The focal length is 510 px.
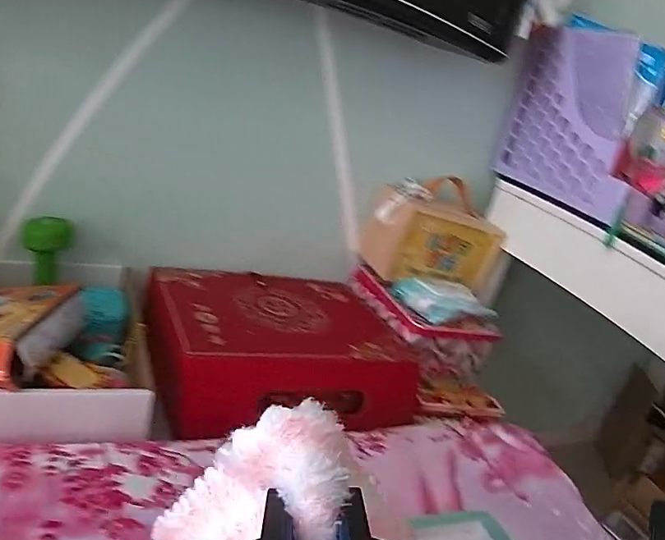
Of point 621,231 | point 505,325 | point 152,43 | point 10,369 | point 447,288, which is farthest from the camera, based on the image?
point 505,325

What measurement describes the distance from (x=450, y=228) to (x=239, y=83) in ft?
1.260

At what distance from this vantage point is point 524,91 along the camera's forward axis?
822 mm

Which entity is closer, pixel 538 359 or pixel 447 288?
pixel 447 288

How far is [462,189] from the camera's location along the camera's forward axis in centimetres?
83.2

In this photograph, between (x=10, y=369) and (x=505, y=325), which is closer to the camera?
(x=10, y=369)

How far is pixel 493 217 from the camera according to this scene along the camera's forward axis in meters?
0.863

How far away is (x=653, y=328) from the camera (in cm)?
57.6

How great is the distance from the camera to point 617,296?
2.076 feet

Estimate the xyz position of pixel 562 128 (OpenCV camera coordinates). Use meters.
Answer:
(0.369, -0.245, 0.743)

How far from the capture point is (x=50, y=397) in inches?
15.21

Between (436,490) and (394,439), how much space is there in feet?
0.280

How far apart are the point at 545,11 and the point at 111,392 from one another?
32.08 inches

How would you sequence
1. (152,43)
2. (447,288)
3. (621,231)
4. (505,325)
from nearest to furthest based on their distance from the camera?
(152,43), (621,231), (447,288), (505,325)

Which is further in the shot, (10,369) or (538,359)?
(538,359)

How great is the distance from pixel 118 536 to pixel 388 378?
1.325 feet

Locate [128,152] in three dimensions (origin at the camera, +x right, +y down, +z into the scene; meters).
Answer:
(-0.270, -0.170, 0.635)

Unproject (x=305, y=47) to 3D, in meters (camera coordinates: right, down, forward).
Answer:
(-0.035, -0.326, 0.681)

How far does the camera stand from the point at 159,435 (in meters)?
0.534

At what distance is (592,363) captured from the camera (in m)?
1.400

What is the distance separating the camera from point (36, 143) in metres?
0.570

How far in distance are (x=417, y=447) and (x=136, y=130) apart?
1.760 feet

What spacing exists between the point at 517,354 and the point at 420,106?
70.0 centimetres
